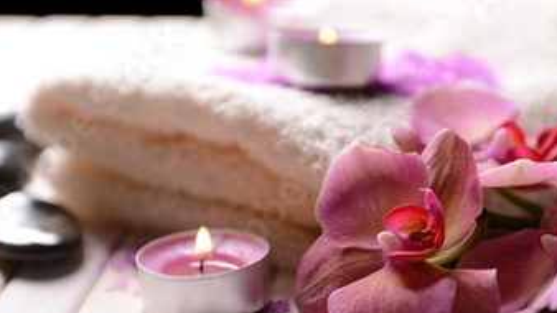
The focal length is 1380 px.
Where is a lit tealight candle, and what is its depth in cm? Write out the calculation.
Position in the image: (203, 275)
Edge pixels: (140, 284), (267, 269)
Size in the image = √((267 - 140)² + (284 - 269)²) = 128 px
Real size ≈ 3.8 cm
Distance = focal length × real size / size in the image = 1380 × 3.8 / 128 = 41.0 cm
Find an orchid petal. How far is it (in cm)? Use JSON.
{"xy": [393, 310], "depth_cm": 37.5}
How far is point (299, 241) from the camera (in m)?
0.449
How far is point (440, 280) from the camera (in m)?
0.378
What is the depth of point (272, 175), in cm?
45.2
